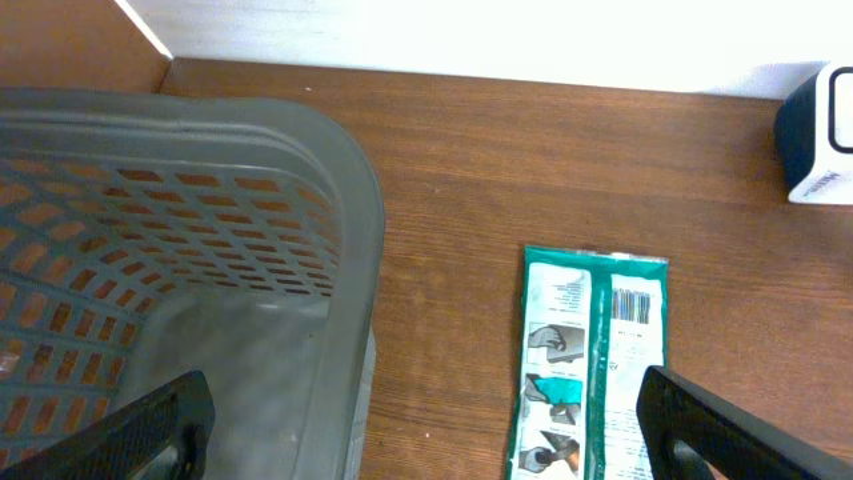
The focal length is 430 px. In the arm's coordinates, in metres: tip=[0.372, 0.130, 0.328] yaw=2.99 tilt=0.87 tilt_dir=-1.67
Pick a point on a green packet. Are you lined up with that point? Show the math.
Green packet: pixel (593, 299)
Where the gripper would land, going straight down: (450, 420)
Error right in the picture ≈ 0.142 m
Error up in the picture ≈ 0.111 m
Picture right, in the arm's axes = (cos(yaw), sin(yaw)) = (cos(2.99), sin(2.99)) = (-0.989, 0.151)
Picture up, in the arm's axes = (-sin(yaw), cos(yaw)) = (-0.151, -0.989)
Move = error right * picture right + error up * picture up = 0.142 * (-0.989, 0.151) + 0.111 * (-0.151, -0.989) = (-0.157, -0.088) m
Goal = tip + move = (0.372, 0.130) + (-0.157, -0.088) = (0.215, 0.042) m
Distance to move = sqrt((-0.157)^2 + (-0.088)^2) = 0.180 m
Lined up (within 0.02 m)? 0.180 >= 0.02, so no
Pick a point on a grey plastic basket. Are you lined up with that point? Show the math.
Grey plastic basket: pixel (191, 207)
Where the gripper would land, going straight down: (450, 420)
Error right in the picture ≈ -0.156 m
Error up in the picture ≈ 0.118 m
Picture right, in the arm's axes = (cos(yaw), sin(yaw)) = (cos(2.99), sin(2.99)) = (-0.989, 0.151)
Picture up, in the arm's axes = (-sin(yaw), cos(yaw)) = (-0.151, -0.989)
Move = error right * picture right + error up * picture up = -0.156 * (-0.989, 0.151) + 0.118 * (-0.151, -0.989) = (0.136, -0.140) m
Goal = tip + move = (0.372, 0.130) + (0.136, -0.140) = (0.508, -0.010) m
Distance to move = sqrt(0.136^2 + (-0.140)^2) = 0.195 m
Lined up (within 0.02 m)? 0.195 >= 0.02, so no
